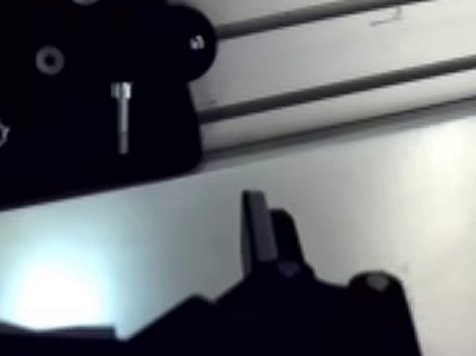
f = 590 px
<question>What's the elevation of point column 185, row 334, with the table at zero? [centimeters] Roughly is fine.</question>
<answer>roughly 26 centimetres</answer>
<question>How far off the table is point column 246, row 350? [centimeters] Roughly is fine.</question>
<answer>roughly 26 centimetres</answer>
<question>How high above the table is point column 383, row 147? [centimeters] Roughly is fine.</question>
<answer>roughly 0 centimetres</answer>
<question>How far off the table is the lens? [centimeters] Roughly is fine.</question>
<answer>roughly 33 centimetres</answer>
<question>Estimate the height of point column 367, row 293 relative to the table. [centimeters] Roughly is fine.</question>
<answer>roughly 24 centimetres</answer>
